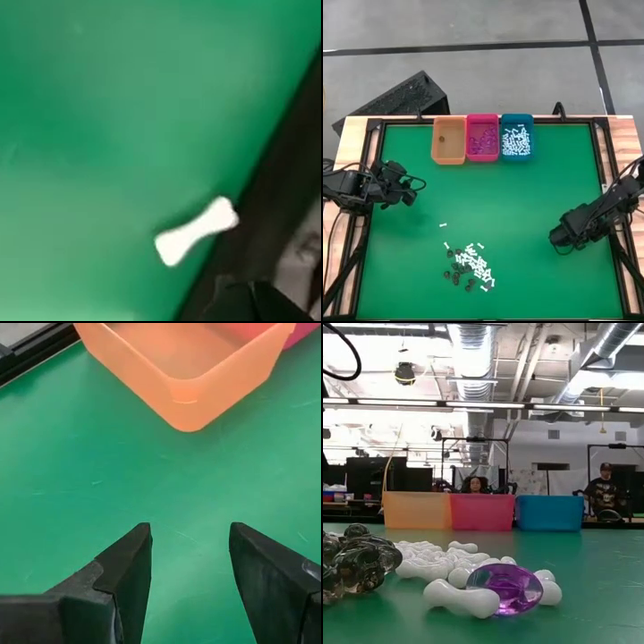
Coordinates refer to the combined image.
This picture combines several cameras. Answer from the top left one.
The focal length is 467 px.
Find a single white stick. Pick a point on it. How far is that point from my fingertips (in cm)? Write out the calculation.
Where the fingertips would meet: pixel (251, 298), depth ≈ 10.9 cm
Single white stick: pixel (198, 232), depth ≈ 12.4 cm
Forward = object depth - fingertip depth = 12.4 - 10.9 = 1.5 cm
Right of the fingertips ≈ -1.3 cm
Down from the fingertips ≈ -1.5 cm
Total distance = sqrt(forward^2 + right^2 + down^2) = sqrt(1.5^2 + (-1.3)^2 + (-1.5)^2) = 2.5 cm
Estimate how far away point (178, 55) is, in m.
0.094
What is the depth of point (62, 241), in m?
0.102
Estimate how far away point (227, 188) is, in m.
0.121
